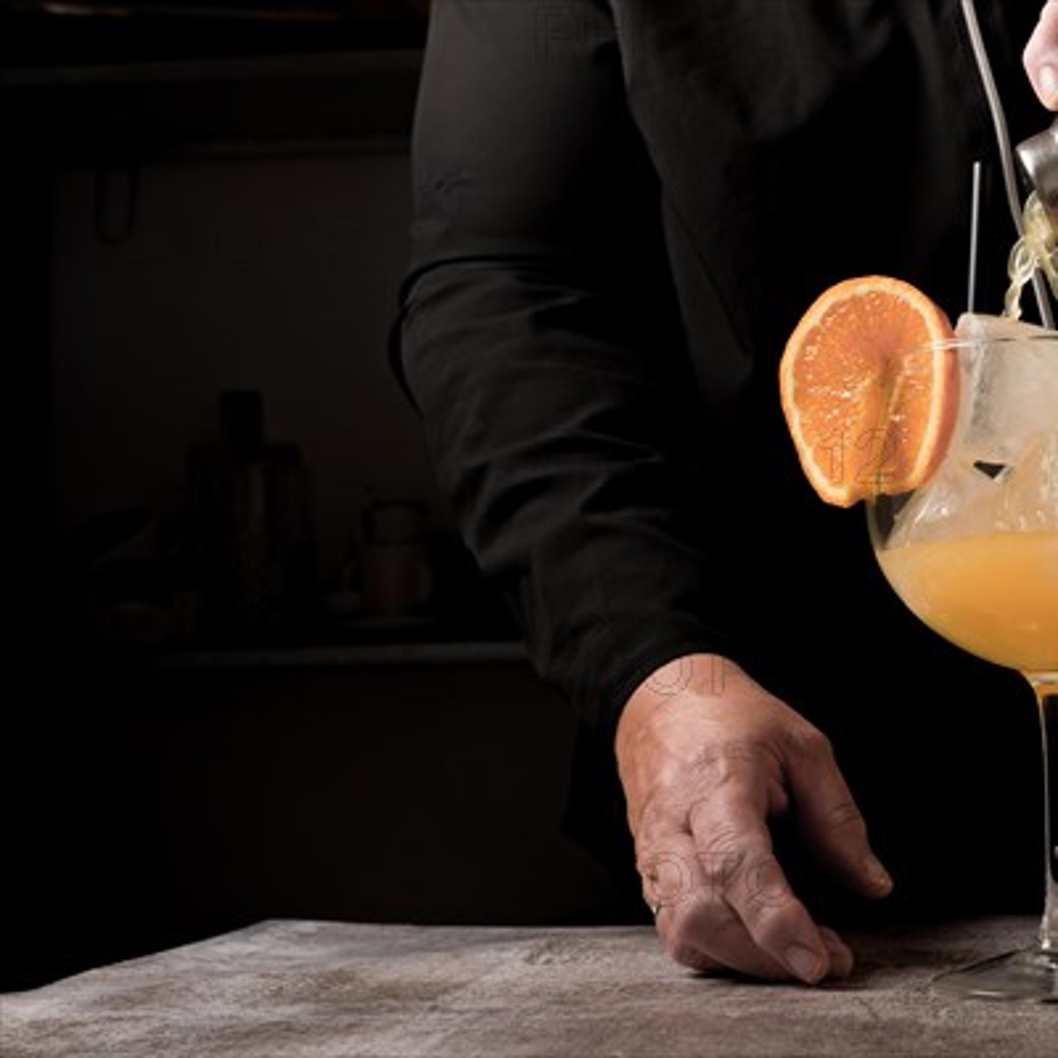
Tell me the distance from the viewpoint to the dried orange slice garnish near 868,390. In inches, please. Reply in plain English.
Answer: That's 37.5 in.
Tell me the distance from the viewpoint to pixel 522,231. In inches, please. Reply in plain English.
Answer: That's 48.3 in.
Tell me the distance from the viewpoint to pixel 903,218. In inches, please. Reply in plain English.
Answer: That's 46.7 in.
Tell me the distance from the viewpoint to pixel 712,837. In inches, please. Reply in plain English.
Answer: That's 37.0 in.
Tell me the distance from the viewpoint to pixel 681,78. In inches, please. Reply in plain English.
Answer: That's 47.0 in.
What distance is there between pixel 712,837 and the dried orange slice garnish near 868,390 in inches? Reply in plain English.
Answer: roughly 6.0 in
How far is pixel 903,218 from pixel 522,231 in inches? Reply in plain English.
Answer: Roughly 6.4 in.
